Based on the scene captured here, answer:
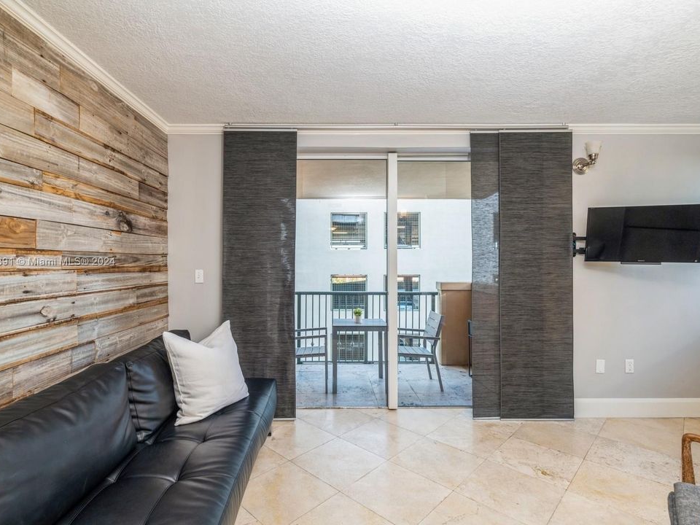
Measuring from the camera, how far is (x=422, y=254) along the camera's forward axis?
121 inches

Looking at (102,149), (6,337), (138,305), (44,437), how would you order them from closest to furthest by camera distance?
(44,437) → (6,337) → (102,149) → (138,305)

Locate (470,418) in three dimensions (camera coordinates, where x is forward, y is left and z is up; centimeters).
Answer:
(280, -104, -134)

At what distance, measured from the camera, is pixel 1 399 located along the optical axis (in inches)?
55.5

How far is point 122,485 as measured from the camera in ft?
4.45

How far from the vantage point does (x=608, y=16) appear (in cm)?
153

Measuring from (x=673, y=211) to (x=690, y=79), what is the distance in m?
0.98

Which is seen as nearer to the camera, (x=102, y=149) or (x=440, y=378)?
(x=102, y=149)

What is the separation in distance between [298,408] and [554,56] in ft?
10.4

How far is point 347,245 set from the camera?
3.09m

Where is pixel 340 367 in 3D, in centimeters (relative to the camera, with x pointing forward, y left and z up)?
(319, 9, -104)

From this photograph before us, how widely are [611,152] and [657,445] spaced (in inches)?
92.7

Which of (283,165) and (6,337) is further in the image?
(283,165)

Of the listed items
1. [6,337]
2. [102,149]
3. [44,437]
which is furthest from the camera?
[102,149]

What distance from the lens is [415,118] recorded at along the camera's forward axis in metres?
2.66

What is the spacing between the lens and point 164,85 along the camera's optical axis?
2162 millimetres

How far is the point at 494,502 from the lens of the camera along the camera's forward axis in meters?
1.82

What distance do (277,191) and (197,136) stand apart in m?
0.85

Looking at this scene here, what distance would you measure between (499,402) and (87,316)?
3.07m

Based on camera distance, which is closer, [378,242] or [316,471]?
[316,471]

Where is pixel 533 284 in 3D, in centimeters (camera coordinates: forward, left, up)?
(277, -157, -19)

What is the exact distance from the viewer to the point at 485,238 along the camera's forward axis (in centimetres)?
280

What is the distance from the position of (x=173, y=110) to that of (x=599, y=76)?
9.78 feet
